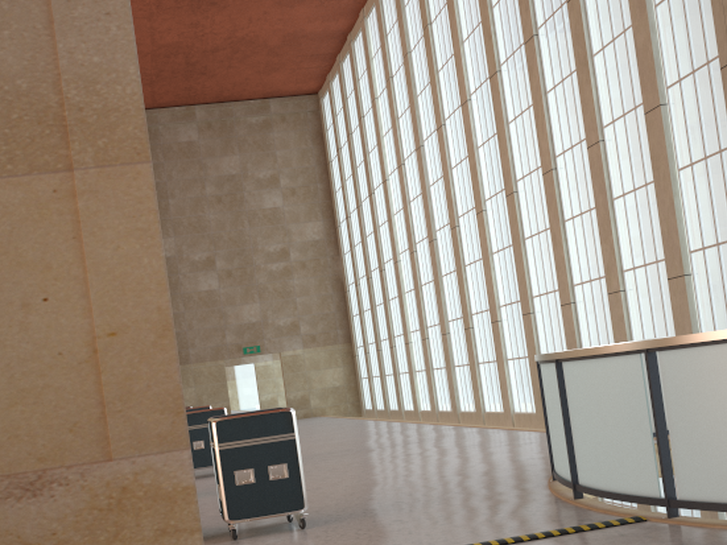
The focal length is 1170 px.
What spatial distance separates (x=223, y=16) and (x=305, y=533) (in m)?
38.2

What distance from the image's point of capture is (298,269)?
6315cm

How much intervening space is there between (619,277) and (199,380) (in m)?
38.0

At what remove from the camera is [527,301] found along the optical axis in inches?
1322

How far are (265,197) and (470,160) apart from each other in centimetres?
2715

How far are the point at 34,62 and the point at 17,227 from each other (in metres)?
1.18

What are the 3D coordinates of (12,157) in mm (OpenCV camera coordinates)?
(-2462, -799, 8309)

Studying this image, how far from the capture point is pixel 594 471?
12.8 m

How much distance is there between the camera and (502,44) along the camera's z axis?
33756 mm

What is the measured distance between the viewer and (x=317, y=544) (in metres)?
12.9

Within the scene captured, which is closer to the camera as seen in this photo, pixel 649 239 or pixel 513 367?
pixel 649 239

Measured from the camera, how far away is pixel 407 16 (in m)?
44.0

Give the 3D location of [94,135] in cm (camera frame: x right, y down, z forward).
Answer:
(-191, -97, 840)

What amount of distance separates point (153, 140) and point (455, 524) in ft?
171

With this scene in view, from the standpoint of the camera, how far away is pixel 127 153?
842cm

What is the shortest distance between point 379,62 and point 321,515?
35.6 meters

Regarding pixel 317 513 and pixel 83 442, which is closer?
pixel 83 442

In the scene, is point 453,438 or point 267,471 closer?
point 267,471

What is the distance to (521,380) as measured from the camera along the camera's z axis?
35210 millimetres

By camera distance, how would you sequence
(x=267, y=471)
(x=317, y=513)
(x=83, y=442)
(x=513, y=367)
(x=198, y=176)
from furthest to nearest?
(x=198, y=176)
(x=513, y=367)
(x=317, y=513)
(x=267, y=471)
(x=83, y=442)

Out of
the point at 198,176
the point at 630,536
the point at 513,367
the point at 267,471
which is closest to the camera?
the point at 630,536

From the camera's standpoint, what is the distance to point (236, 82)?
59758mm

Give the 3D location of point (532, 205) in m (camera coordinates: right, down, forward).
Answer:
(4.70, -1.86, 32.67)
